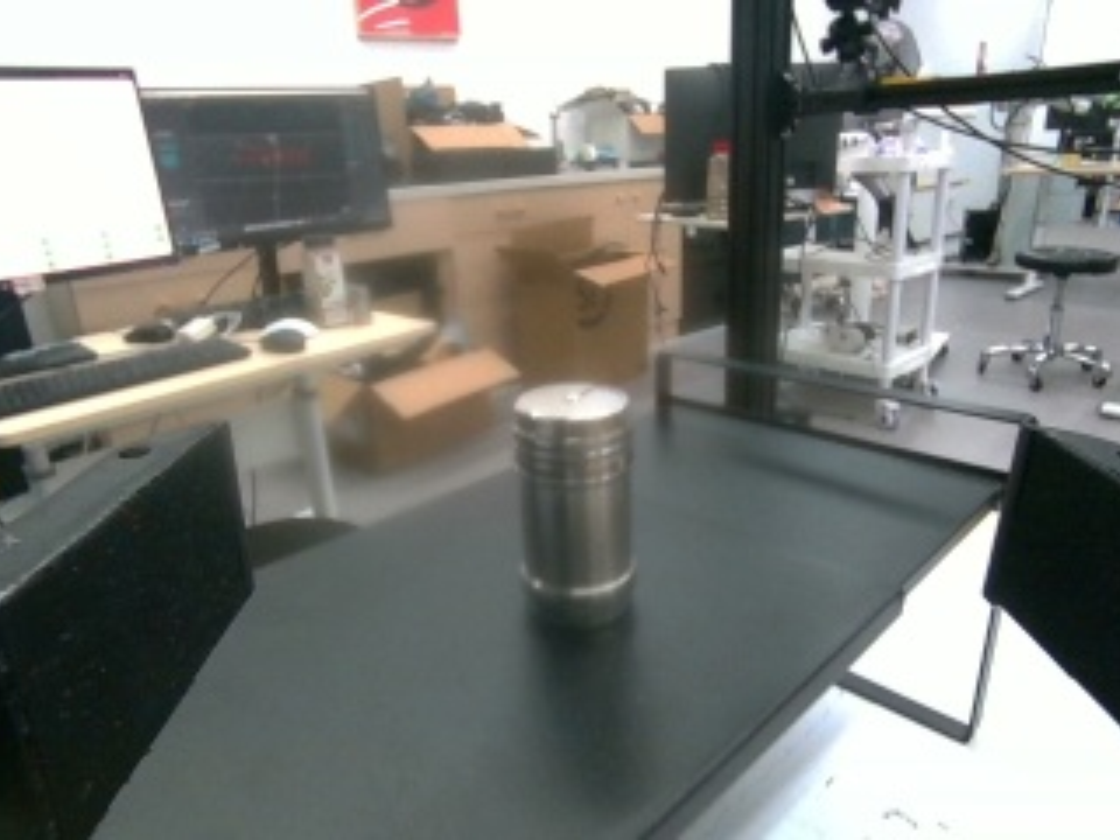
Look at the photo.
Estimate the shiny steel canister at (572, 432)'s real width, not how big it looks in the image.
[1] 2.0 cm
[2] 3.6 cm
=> [2] 3.6 cm
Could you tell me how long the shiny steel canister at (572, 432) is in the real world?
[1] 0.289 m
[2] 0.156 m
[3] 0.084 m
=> [3] 0.084 m
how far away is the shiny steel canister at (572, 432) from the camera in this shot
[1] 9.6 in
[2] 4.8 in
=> [1] 9.6 in
